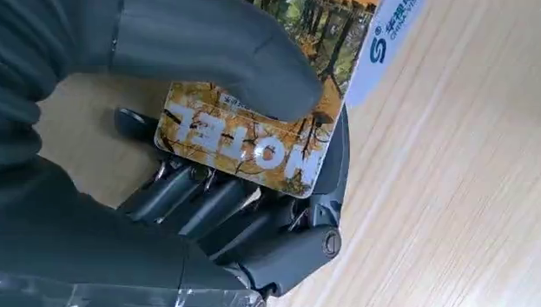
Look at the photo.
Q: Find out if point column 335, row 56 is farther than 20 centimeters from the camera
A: no
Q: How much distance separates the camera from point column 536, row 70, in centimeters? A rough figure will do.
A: Roughly 18 centimeters from the viewpoint.
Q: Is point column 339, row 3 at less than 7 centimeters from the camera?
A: no
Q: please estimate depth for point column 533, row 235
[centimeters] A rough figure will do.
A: It's roughly 22 centimeters from the lens.
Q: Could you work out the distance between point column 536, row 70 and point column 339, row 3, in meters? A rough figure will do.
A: 0.14 meters
